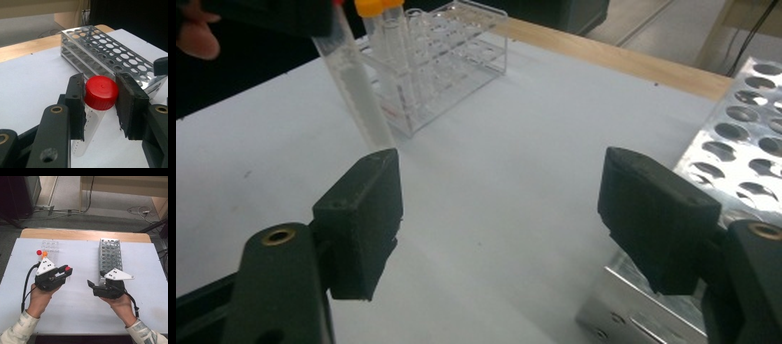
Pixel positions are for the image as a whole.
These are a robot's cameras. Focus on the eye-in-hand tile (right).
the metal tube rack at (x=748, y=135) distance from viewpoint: 19.2 cm
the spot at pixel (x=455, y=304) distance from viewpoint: 20.5 cm
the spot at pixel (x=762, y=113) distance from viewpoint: 20.4 cm
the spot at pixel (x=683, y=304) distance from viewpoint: 13.0 cm
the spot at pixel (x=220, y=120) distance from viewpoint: 35.2 cm
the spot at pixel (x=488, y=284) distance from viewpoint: 21.3 cm
